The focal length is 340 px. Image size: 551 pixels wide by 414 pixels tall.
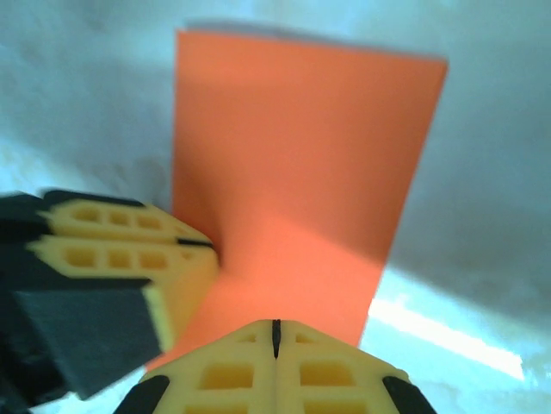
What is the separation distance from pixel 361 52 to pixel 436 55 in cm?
2.1

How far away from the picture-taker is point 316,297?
12.9 cm

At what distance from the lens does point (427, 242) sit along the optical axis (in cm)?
10.3

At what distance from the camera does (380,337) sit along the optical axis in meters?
0.118

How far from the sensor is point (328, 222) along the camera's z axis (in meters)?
0.119

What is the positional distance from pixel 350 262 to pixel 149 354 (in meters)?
0.082

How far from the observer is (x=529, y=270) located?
0.091m

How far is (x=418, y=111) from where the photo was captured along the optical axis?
9.7 cm

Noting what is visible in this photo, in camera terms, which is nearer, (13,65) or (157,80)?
(157,80)

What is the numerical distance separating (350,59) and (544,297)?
87mm

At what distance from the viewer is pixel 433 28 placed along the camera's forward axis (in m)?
0.090

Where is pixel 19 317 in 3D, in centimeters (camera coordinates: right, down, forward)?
(-7.8, 3.3, 10.2)

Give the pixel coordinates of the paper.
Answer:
(301,147)

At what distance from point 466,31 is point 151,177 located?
5.42 inches

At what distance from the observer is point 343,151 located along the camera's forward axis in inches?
4.36

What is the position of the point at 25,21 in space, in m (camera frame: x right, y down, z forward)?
(-0.144, -0.108, 0.193)

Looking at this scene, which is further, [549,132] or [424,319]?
[424,319]
